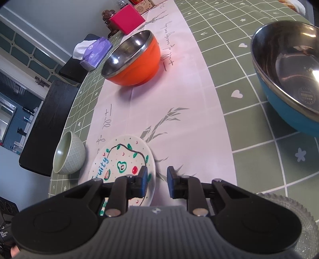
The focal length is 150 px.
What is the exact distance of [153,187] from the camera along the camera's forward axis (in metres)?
0.162

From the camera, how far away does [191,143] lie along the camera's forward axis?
174 mm

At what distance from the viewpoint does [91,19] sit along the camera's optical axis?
29.95 inches

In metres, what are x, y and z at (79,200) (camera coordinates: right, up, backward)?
(-0.037, -0.032, -0.060)

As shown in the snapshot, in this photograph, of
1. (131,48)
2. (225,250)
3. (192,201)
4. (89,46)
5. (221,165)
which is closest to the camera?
(225,250)

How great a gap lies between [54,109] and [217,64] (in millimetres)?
625

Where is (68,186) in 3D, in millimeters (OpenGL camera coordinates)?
(-218, -128, -304)

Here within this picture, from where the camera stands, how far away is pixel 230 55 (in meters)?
0.193

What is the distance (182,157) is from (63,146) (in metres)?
0.291

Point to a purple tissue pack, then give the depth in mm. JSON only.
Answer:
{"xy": [95, 51], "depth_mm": 557}

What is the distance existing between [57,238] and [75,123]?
456mm

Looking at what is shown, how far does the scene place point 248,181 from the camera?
4.68 inches

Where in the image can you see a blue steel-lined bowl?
(287,75)

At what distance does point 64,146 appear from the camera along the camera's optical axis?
0.312 metres

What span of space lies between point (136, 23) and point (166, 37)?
35.6cm

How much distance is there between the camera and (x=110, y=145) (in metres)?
0.226

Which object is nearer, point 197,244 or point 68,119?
point 197,244

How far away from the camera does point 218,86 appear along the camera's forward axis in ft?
0.605

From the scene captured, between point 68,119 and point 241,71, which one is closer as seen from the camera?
point 241,71

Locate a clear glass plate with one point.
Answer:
(308, 231)
